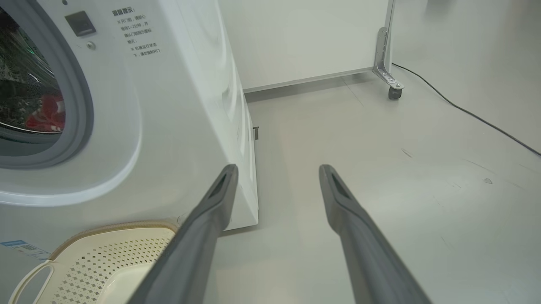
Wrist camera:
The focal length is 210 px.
Operator: how far away is the spot at (493, 290) from the spot at (391, 199)
I need it in cm. Just the number.
Robot: 22.2
Operator: How far off is the spot at (451, 172) from whoever took this picture? I need it in cm. Just the number.
Robot: 49.3
Operator: In terms of depth, which comes first from the camera: the spot at (391, 199) or the spot at (406, 133)?
Robot: spot at (391, 199)
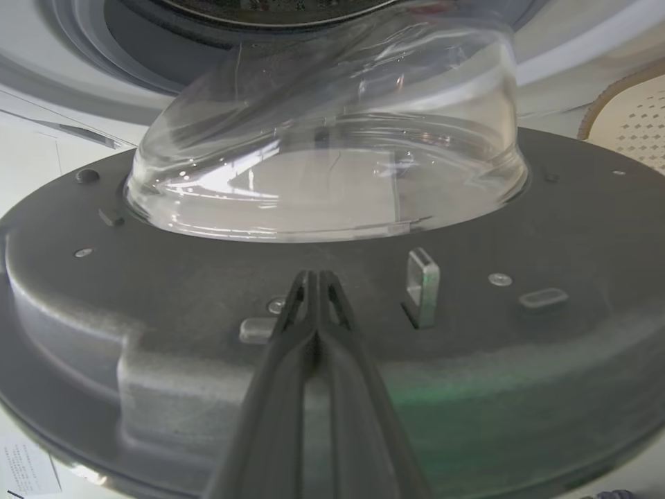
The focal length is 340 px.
Operator: how far away is the spot at (203, 48) from the spot at (183, 55)
I need it in cm. Just the number.
Robot: 2.0
Operator: How far off is the spot at (183, 55) from whoever took this picture? I need it in cm. Just the number.
Robot: 27.0
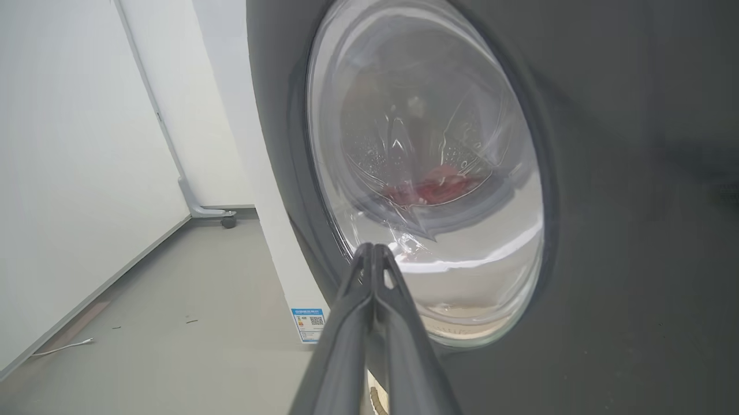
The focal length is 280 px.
Operator: how far away is the spot at (288, 249) from the spot at (289, 357)
I need it in cm. Just the number.
Robot: 21.1
Operator: How far off is the spot at (303, 344) from whoever took this picture? I need it in cm. Just the number.
Robot: 54.6
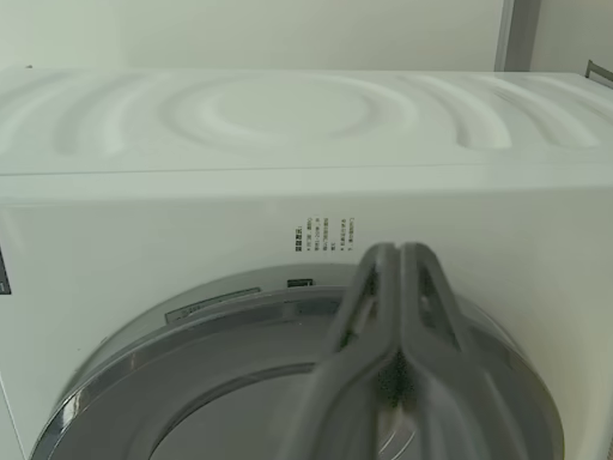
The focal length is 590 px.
Operator: how far away is the spot at (376, 198) from the spot at (357, 6)
I need it in cm. Just the number.
Robot: 59.0
Operator: How far off is the spot at (47, 23) from whoever took this picture? I need it in cm. Just the number.
Robot: 89.3
